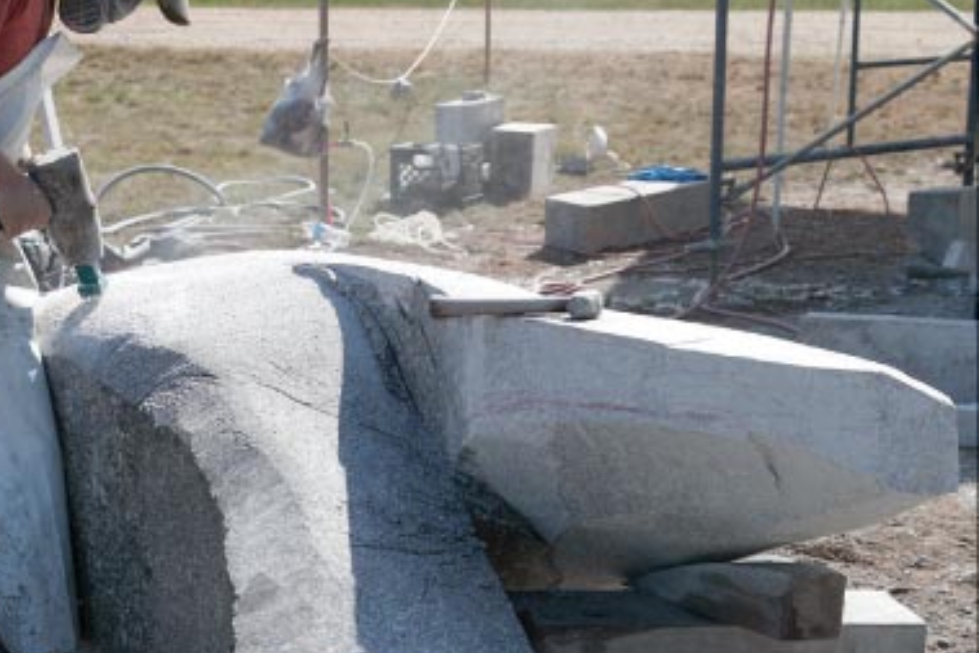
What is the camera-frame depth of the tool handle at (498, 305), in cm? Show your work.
Opposite edges: (428, 308), (566, 306)
True size across the line of sight ≈ 24.9 cm
Size in the image = √((566 − 428)² + (308 − 306)²) = 138 px
Focal length ≈ 2090 px
Distance from the camera = focal length × true size / size in the image = 2090 × 24.9 / 138 = 377.1 cm
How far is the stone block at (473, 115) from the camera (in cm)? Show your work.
Opposite edges: (434, 118), (503, 118)
True size across the line of sight ≈ 38.5 cm
Size in the image = 503 − 434 = 69 px
Distance from the camera = focal length × true size / size in the image = 2090 × 38.5 / 69 = 1166.2 cm
